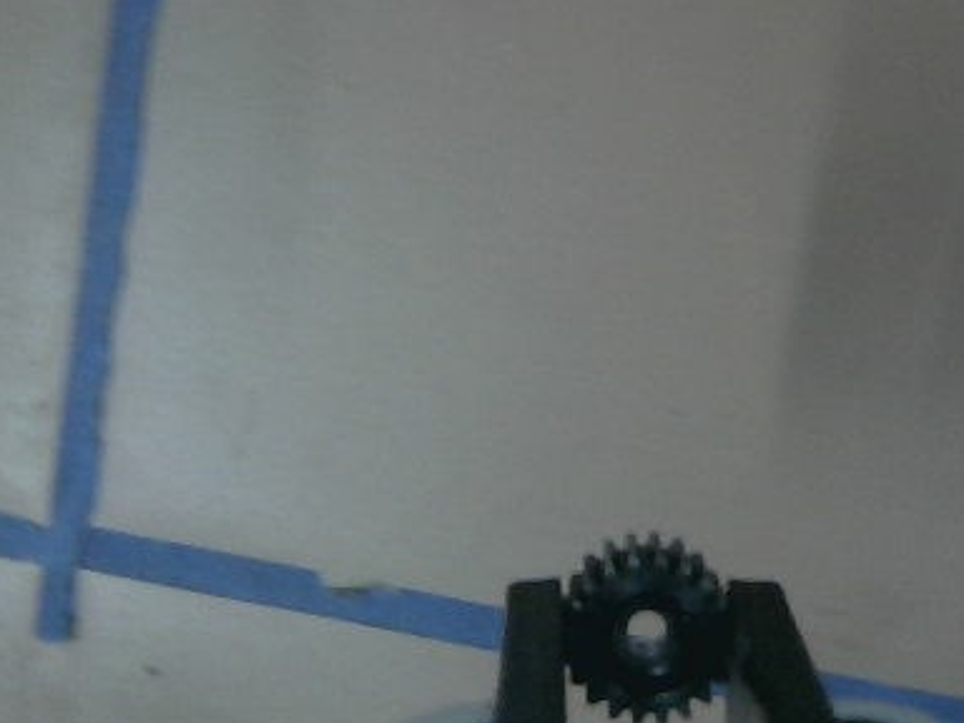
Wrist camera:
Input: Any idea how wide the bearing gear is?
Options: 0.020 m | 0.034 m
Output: 0.020 m
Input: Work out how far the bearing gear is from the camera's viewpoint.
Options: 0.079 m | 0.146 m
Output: 0.146 m
